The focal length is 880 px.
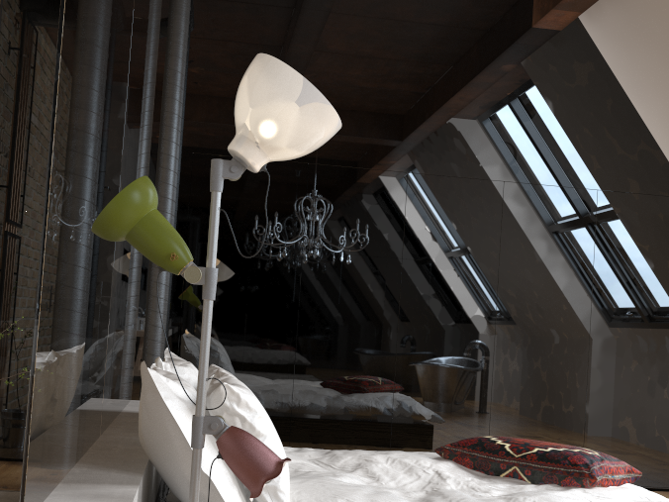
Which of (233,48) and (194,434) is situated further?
(233,48)

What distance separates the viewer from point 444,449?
3.77m

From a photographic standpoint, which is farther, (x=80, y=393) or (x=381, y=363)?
(x=381, y=363)

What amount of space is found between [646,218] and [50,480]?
16.1ft

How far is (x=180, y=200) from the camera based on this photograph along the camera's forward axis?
5.60 m

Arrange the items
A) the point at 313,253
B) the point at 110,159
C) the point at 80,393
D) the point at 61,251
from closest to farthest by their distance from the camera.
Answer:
1. the point at 61,251
2. the point at 80,393
3. the point at 110,159
4. the point at 313,253

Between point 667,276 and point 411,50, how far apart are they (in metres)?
2.33

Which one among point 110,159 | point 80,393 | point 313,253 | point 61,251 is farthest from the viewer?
point 313,253

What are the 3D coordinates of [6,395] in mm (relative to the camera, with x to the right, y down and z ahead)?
(-2026, 892, 5349)

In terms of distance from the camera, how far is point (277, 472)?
195cm

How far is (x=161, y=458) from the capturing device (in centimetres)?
250

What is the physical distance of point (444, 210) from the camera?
19.2 feet

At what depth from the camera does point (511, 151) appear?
5.95m

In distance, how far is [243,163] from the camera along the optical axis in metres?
2.06

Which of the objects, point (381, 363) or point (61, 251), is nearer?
point (61, 251)

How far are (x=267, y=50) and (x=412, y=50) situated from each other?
96 centimetres

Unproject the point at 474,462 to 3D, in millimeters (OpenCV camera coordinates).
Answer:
(591, 895, 3685)

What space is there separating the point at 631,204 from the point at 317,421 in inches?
102

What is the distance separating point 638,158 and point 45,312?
198 inches

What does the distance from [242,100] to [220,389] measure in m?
0.89

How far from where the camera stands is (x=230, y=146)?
2049 mm

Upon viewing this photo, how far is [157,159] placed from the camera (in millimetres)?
5395

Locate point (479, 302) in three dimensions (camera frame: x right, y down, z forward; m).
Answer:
(0.96, 0.34, 5.84)
